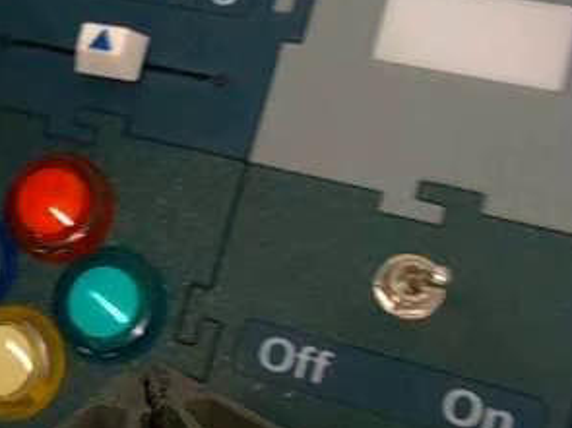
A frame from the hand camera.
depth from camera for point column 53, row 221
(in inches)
Point column 53, row 221 is at a depth of 9.0 in.
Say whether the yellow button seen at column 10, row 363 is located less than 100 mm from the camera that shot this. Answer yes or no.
no
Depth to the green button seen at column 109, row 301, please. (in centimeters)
The camera sees the green button seen at column 109, row 301 at a depth of 22.1 cm.
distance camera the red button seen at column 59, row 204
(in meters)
From the lens, the red button seen at column 59, row 204 is about 0.229 m away.
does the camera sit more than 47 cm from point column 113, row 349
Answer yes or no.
no
